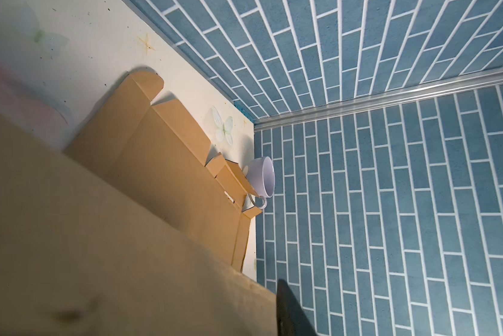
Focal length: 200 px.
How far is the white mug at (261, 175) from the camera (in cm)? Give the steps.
Physical size: about 12.6 cm
Edge pixels: (254, 158), (270, 196)
Size in the image = sqrt((270 - 254)^2 + (196 - 158)^2) = 41 px
Depth = focal length * physical size / size in the image = 200 * 12.6 / 41 = 61.5 cm
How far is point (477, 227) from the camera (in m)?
0.51
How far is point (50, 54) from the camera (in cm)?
22.1
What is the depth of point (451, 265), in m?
0.52
